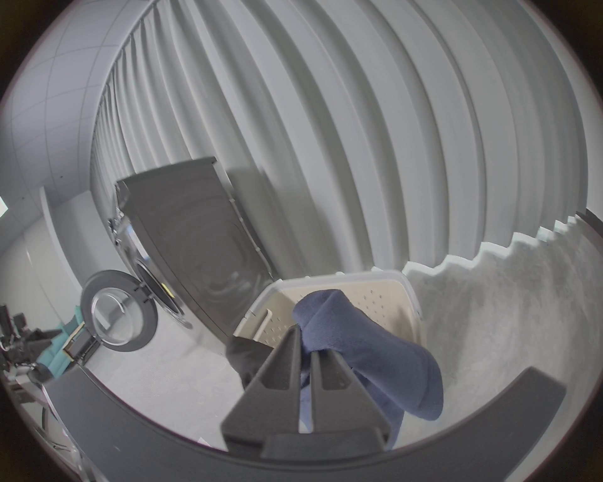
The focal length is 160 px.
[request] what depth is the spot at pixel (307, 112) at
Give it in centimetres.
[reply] About 50.6 centimetres.
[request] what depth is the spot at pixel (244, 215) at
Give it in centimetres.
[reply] About 75.9 centimetres.
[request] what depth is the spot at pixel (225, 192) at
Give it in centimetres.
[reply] About 63.4 centimetres.
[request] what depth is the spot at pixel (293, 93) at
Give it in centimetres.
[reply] About 48.7 centimetres.
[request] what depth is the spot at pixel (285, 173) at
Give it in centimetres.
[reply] About 69.3 centimetres.
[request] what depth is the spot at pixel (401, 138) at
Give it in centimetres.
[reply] About 48.8 centimetres.
